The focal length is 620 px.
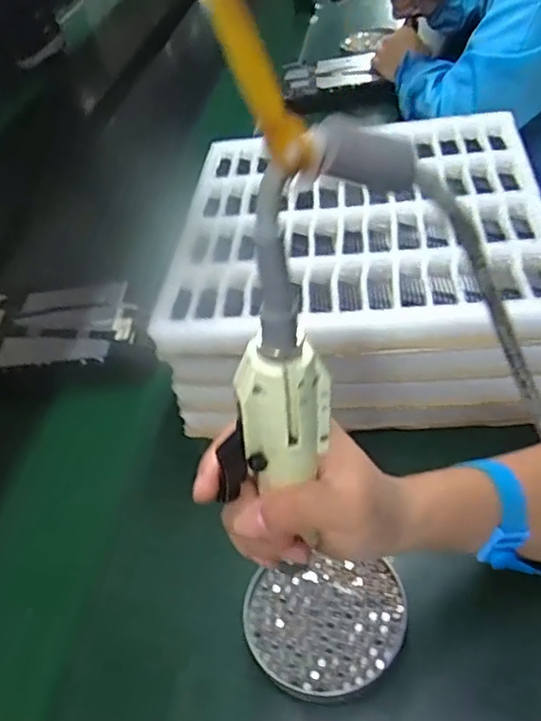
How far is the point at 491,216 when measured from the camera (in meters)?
0.553

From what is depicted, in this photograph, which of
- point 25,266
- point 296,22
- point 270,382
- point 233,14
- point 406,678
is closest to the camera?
point 233,14

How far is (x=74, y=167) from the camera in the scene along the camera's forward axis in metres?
1.473

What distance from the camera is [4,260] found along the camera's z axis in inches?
54.75

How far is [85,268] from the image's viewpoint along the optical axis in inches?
59.69

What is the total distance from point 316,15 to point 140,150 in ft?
1.794

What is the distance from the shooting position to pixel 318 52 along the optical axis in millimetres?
1356

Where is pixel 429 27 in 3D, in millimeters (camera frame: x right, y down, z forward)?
(269, -562, 1060)

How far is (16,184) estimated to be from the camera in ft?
4.497

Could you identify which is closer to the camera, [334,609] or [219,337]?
[334,609]

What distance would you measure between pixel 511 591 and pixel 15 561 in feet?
1.232

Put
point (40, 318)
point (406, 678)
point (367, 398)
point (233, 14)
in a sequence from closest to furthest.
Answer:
point (233, 14) → point (406, 678) → point (367, 398) → point (40, 318)

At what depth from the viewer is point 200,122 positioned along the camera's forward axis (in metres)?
1.636

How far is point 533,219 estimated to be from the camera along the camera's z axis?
0.533 meters

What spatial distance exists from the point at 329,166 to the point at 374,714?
0.351 meters

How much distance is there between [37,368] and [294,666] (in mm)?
423

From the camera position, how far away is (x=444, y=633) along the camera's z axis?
419mm

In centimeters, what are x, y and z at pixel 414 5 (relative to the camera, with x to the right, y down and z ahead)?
(23.5, -57.8, 102.4)

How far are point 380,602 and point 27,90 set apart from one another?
4.385 ft

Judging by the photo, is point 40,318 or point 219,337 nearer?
point 219,337

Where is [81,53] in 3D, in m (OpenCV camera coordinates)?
(-0.422, -0.683, 1.416)

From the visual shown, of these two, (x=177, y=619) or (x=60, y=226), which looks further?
(x=60, y=226)

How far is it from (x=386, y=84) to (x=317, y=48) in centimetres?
44.2
